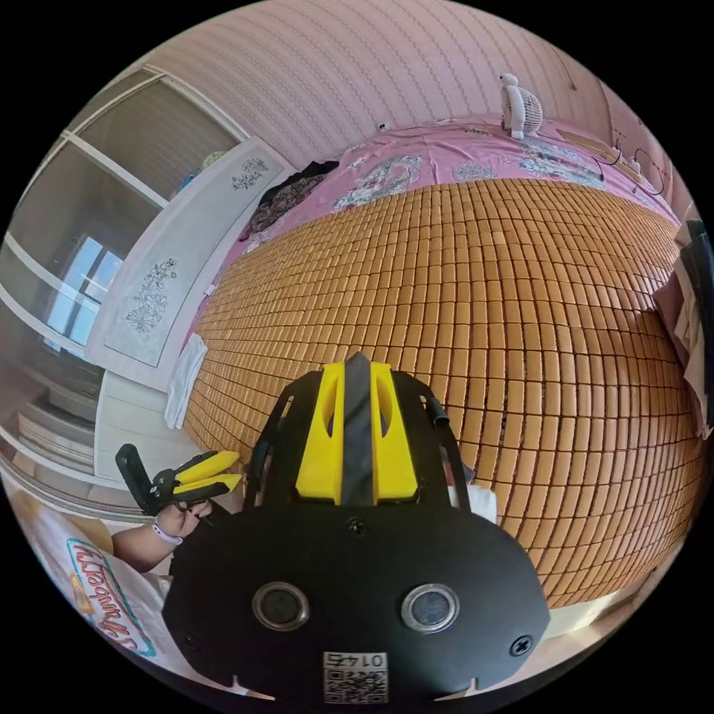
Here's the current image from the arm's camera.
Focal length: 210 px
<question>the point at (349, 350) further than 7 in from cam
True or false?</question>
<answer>true</answer>
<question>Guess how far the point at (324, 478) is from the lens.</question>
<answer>approximately 2.4 in</answer>
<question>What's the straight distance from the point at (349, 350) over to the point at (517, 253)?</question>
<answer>approximately 12.5 in</answer>
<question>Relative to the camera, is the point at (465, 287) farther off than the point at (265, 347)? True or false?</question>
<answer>false</answer>
